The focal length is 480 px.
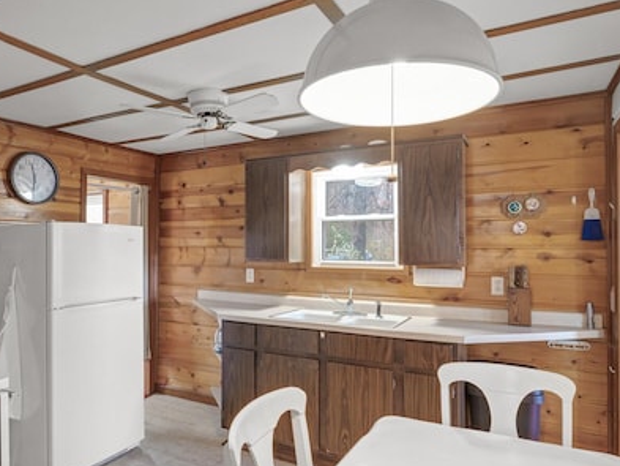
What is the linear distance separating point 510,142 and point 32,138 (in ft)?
10.7

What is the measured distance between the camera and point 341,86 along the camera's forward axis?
4.32ft

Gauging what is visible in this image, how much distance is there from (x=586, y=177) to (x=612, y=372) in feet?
3.65

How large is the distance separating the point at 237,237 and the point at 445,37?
330 cm

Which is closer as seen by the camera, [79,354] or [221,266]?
[79,354]

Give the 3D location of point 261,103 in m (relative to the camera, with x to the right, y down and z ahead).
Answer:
(-0.29, -0.72, 2.74)

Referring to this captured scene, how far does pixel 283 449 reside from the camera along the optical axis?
314cm

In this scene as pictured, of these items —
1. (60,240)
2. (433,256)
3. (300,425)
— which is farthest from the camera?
(433,256)

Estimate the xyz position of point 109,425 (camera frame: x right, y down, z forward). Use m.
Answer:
(-1.29, 1.24, 2.92)

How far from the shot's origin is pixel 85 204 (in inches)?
148

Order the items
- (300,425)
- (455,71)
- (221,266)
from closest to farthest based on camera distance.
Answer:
1. (455,71)
2. (300,425)
3. (221,266)

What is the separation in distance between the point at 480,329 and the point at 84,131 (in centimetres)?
308

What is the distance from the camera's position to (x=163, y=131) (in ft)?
11.8

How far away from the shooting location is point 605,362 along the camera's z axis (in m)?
3.01

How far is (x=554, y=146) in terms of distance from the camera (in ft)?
10.3

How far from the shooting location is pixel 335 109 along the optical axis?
1.35 meters

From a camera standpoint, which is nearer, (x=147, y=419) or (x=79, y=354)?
(x=79, y=354)

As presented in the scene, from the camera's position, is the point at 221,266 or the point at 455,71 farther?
the point at 221,266

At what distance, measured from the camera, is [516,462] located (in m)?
1.57

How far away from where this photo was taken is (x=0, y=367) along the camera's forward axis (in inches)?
105

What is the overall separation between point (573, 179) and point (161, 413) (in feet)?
11.3

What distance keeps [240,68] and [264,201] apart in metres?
1.46

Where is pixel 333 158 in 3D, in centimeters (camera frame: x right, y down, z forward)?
(15, -53, 354)
